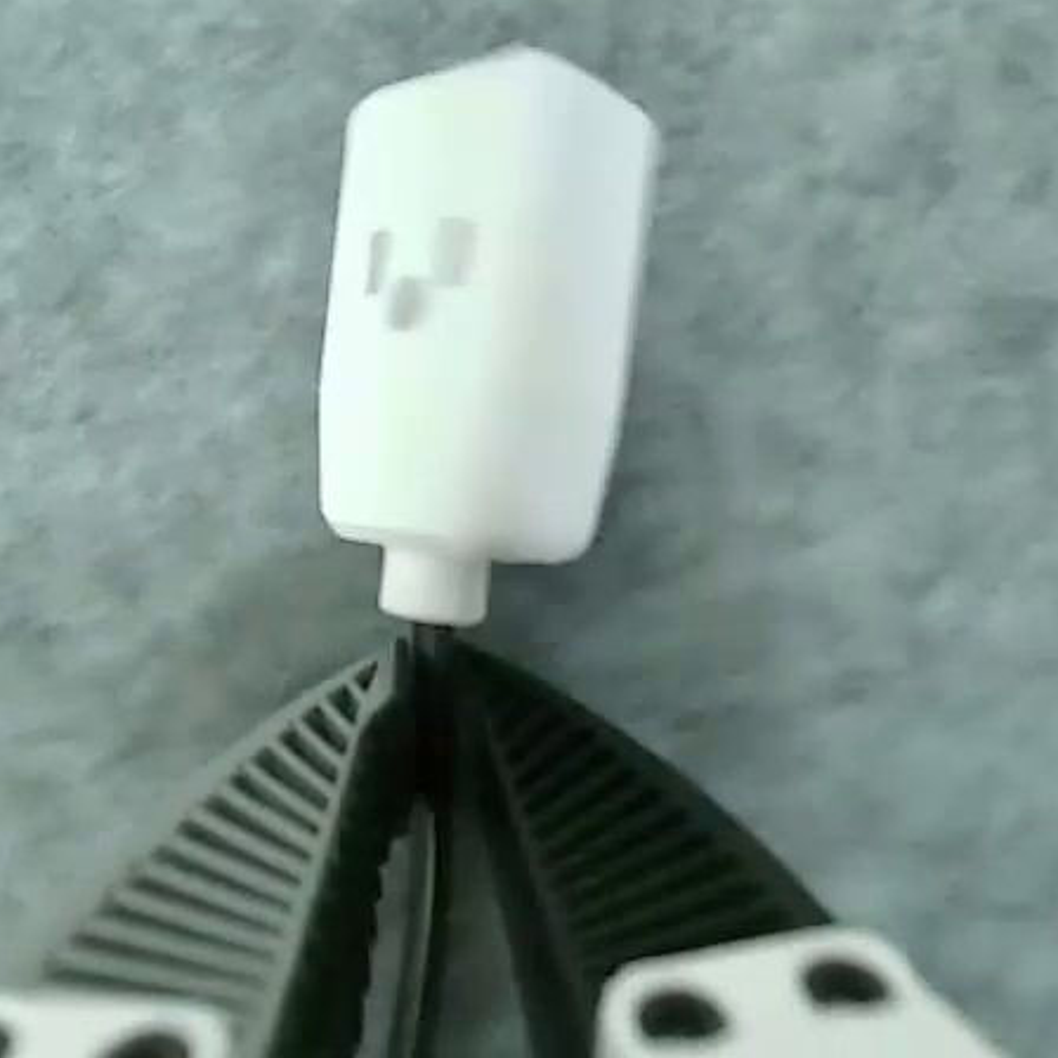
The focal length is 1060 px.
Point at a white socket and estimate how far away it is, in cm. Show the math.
Pixel: (478, 315)
Edges: (448, 625), (512, 50)
Size in pixels = sqrt((512 - 448)^2 + (625 - 50)^2) = 579 px
True size ≈ 5.7 cm
Distance from the camera = focal length * true size / size in pixels = 1060 * 5.7 / 579 = 10.4 cm
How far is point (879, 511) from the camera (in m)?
0.115
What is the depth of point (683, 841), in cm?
9.0
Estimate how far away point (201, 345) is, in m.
0.134
